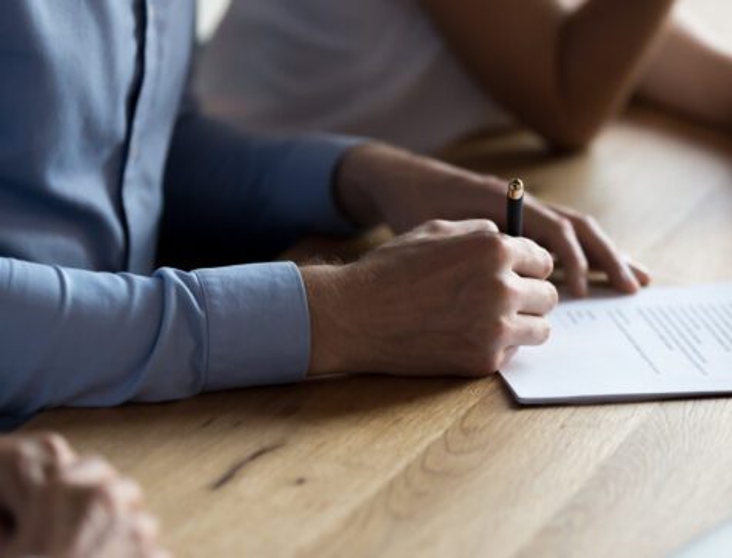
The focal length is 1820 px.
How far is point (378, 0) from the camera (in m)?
1.57
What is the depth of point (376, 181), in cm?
136.1
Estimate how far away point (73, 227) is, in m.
1.25
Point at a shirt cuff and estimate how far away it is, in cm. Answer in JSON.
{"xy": [256, 326], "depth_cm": 113.3}
